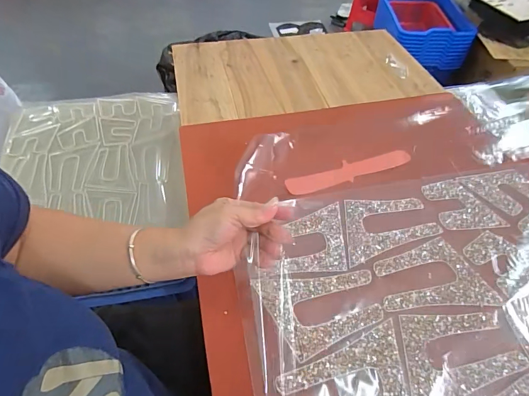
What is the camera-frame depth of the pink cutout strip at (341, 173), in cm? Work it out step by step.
Edges: (287, 190), (407, 152)
Real size across the view ≈ 22.0 cm
Apparent size = sqrt((407 - 287)^2 + (190 - 152)^2) = 126 px
Focal length ≈ 350 px
Depth = focal length * real size / apparent size = 350 * 22.0 / 126 = 61.1 cm
